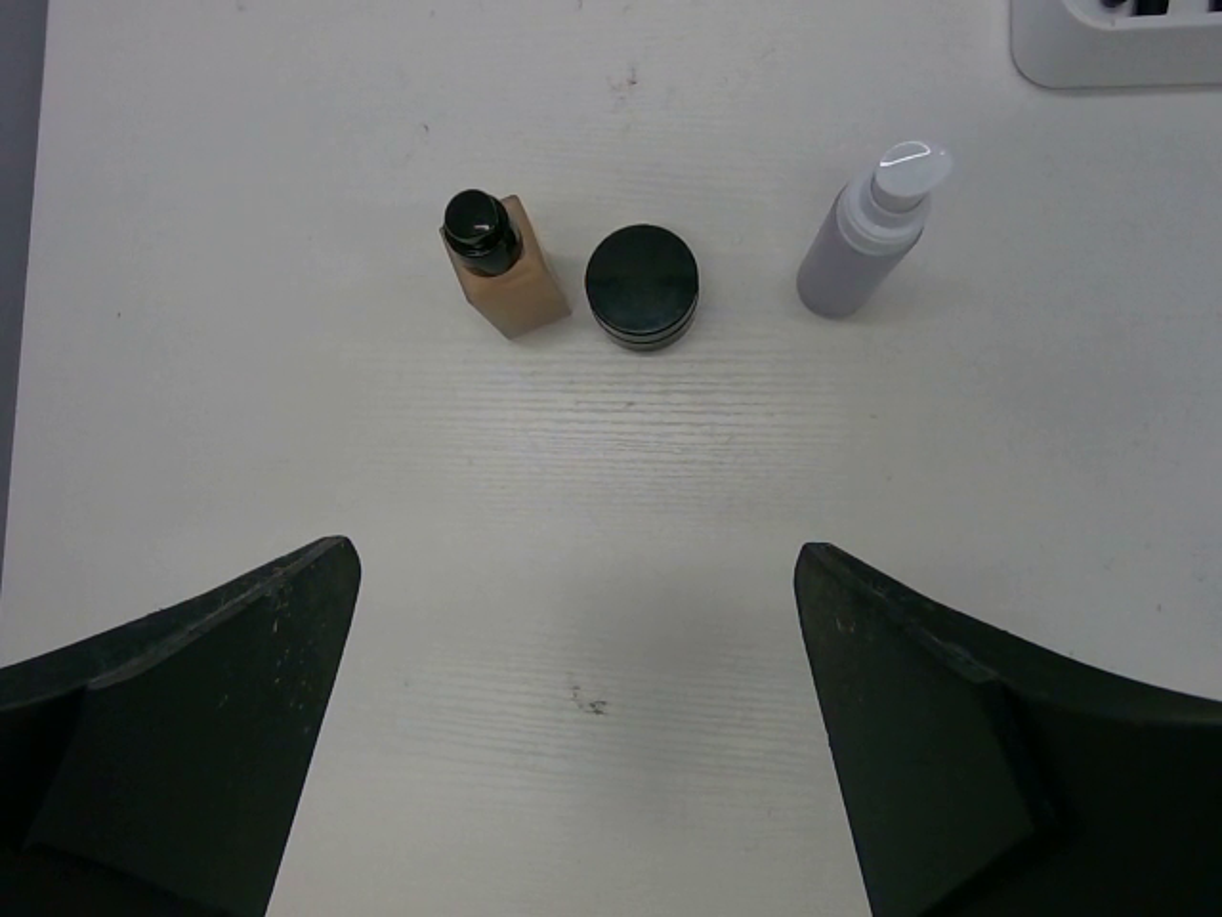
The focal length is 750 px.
To push the pale bottle @ (x=867, y=239) away from the loose compact, which side of the pale bottle @ (x=867, y=239) does my hand go on, left or right, from the camera's view?
Answer:
left
If the pale bottle @ (x=867, y=239) were pushed sideways toward the image's nearest edge, would it go right or left?
Answer:
right
